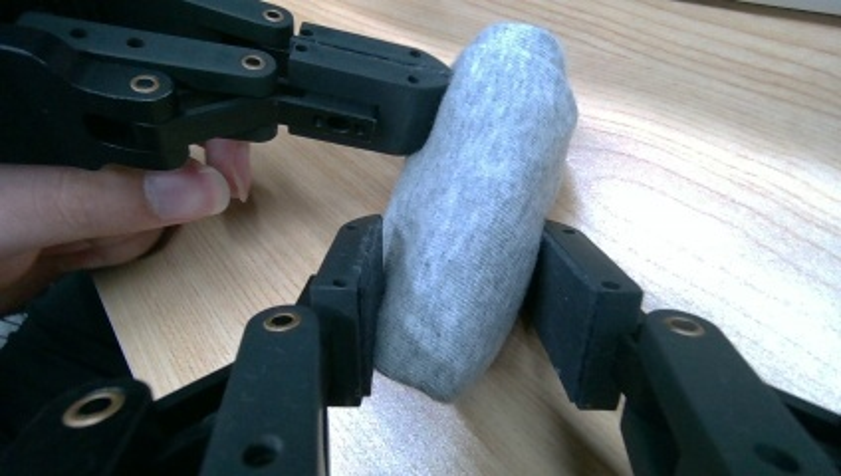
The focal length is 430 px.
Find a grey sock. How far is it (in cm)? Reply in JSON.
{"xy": [480, 179], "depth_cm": 8.0}
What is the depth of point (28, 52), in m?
0.076
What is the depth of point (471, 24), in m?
0.168
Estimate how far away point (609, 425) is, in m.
0.092
